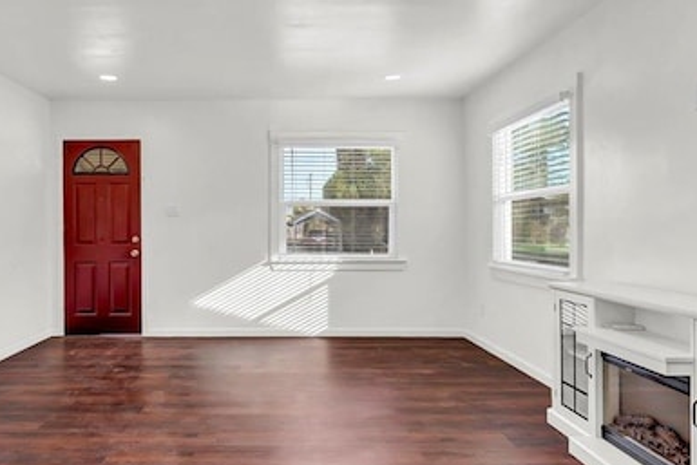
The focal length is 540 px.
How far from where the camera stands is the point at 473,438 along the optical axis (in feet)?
10.3

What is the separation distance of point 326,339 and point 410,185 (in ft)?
6.04

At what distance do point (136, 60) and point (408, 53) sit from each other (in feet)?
6.99

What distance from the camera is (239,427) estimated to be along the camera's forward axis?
3126mm

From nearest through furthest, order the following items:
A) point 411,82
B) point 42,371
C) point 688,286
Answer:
point 688,286
point 42,371
point 411,82

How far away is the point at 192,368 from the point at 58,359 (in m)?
1.30

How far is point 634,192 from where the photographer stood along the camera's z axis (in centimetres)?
326

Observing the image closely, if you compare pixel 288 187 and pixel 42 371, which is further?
pixel 288 187

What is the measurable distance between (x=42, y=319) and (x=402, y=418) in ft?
13.0

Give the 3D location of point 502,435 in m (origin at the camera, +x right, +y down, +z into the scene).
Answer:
(0.84, 1.14, 3.21)

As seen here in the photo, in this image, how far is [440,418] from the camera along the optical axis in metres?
3.44

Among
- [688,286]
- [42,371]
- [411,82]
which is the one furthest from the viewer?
[411,82]

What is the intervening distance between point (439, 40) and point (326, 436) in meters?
2.79

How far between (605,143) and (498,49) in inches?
47.9

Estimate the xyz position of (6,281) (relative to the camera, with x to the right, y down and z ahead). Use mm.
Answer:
(-3096, 443, 4491)

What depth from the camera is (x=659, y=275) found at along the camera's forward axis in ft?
9.99

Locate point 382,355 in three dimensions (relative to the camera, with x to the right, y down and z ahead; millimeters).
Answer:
(286, 1124, 5053)

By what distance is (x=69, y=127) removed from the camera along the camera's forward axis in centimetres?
536

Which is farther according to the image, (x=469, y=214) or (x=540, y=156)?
(x=469, y=214)

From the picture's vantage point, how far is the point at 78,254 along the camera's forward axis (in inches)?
213

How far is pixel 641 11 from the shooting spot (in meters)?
3.16

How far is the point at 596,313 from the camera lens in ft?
9.61

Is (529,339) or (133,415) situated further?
(529,339)
